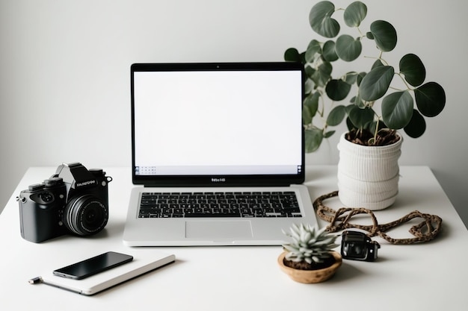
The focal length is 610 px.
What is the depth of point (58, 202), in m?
1.260
